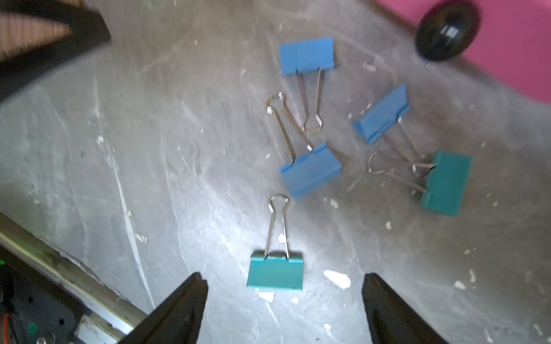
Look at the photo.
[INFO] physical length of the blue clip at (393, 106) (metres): 0.06
